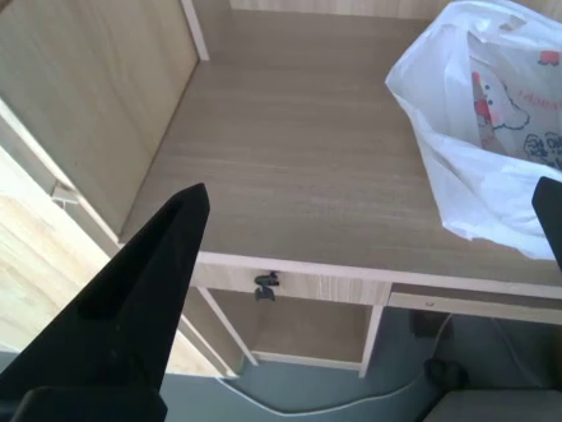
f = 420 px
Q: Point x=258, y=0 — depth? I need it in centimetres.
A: I'd estimate 71.0 centimetres.
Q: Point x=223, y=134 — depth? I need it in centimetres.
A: I'd estimate 57.0 centimetres.
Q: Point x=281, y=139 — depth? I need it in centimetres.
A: I'd estimate 55.8 centimetres.
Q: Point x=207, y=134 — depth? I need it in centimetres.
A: I'd estimate 57.2 centimetres.
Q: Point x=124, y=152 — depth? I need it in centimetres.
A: I'd estimate 49.0 centimetres.
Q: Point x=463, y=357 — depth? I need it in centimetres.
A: I'd estimate 101.6 centimetres.
